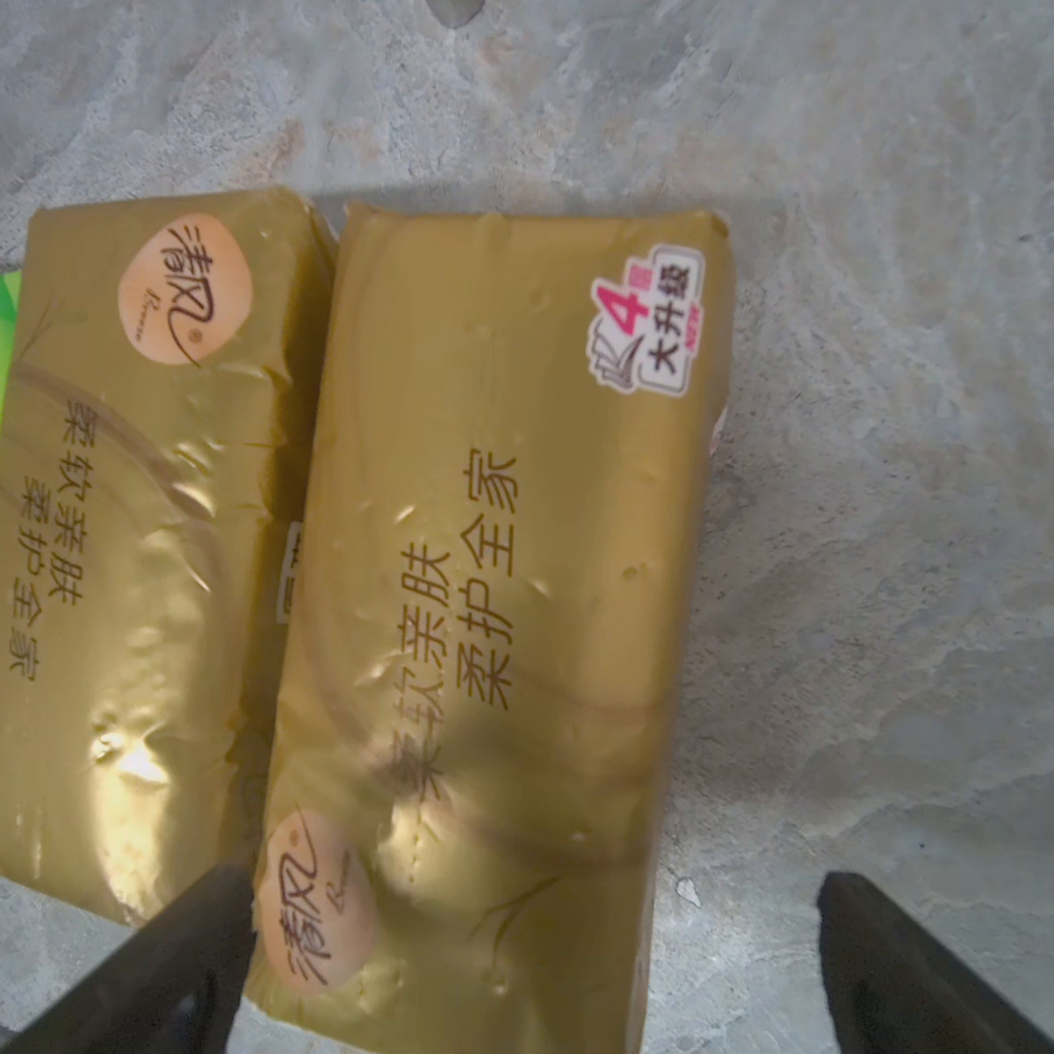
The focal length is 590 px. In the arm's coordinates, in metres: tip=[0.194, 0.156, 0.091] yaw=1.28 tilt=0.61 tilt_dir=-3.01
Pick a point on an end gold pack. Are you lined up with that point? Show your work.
End gold pack: pixel (491, 564)
Going straight down, the gripper lands at: (548, 872)
Offset right in the image ≈ -0.010 m
Offset up in the image ≈ 0.050 m
Image right, in the arm's axes = (cos(yaw), sin(yaw)) = (cos(1.28), sin(1.28)) = (0.287, 0.958)
Image up, in the arm's axes = (-sin(yaw), cos(yaw)) = (-0.958, 0.287)
Move = offset right * image right + offset up * image up = -0.010 * (0.287, 0.958) + 0.050 * (-0.958, 0.287) = (-0.051, 0.005) m
Target = tip + move = (0.194, 0.156) + (-0.051, 0.005) = (0.143, 0.161) m
Distance to move = sqrt((-0.051)^2 + 0.005^2) = 0.051 m
Lined up (within 0.02 m)? 0.051 >= 0.02, so no
